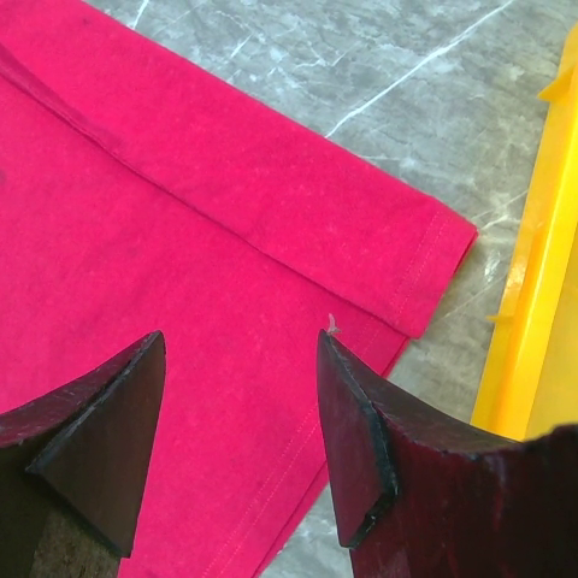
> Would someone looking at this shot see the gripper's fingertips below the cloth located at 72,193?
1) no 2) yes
2
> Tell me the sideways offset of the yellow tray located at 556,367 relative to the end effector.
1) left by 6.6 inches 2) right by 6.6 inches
2
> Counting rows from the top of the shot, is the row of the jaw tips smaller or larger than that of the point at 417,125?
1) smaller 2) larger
2
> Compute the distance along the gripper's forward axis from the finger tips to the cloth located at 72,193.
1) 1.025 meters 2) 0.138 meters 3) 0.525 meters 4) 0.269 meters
2
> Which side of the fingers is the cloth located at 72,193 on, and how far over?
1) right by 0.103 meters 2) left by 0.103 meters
2
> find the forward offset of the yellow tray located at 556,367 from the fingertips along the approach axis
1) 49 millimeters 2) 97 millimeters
1
